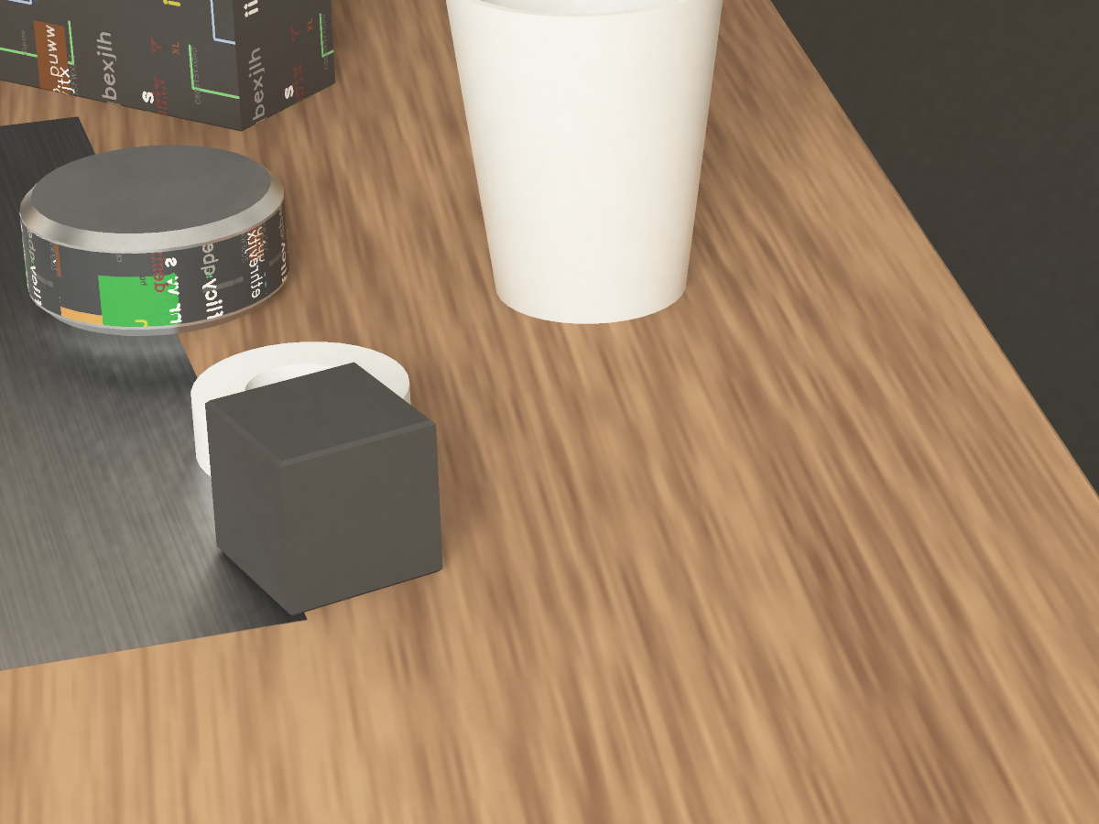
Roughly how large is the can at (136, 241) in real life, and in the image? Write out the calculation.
Real size ≈ 8.3 cm
Opposite edges: (23, 249), (286, 231)
Size in the image = √((286 - 23)² + (249 - 231)²) = 264 px
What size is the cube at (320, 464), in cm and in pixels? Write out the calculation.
Real size ≈ 6.2 cm
Opposite edges: (297, 377), (355, 596)
Size in the image = √((355 - 297)² + (596 - 377)²) = 227 px
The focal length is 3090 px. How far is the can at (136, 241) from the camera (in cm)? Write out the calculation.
Depth = focal length · real size / size in the image = 3090 · 8.3 / 264 = 97.1 cm
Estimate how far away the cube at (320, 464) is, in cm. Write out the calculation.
Depth = focal length · real size / size in the image = 3090 · 6.2 / 227 = 84.4 cm
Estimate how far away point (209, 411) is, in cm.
82.7
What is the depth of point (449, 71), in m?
1.195
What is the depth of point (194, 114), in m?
1.150
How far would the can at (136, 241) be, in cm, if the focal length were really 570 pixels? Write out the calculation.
Depth = focal length · real size / size in the image = 570 · 8.3 / 264 = 17.9 cm
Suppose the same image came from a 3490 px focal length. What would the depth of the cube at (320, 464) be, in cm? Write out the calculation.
Depth = focal length · real size / size in the image = 3490 · 6.2 / 227 = 95.3 cm
